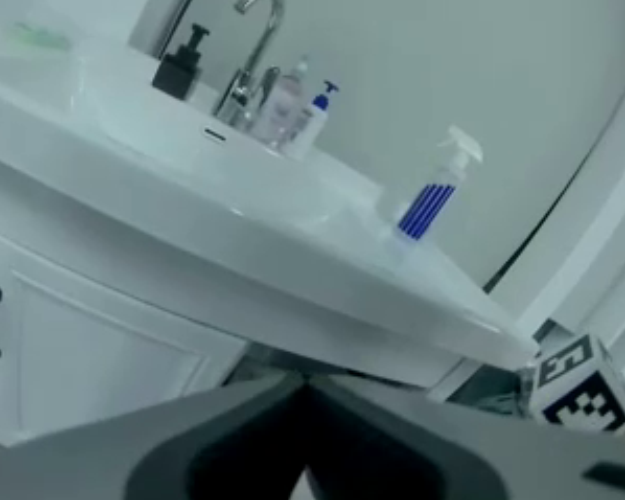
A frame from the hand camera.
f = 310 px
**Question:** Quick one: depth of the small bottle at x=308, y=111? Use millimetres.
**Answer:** 587 mm

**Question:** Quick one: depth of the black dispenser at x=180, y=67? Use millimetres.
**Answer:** 493 mm

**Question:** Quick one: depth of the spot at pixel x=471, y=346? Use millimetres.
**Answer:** 365 mm

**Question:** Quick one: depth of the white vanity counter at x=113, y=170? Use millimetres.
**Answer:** 191 mm

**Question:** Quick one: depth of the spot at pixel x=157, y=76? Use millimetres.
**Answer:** 489 mm

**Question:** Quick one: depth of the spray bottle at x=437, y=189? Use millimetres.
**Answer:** 596 mm

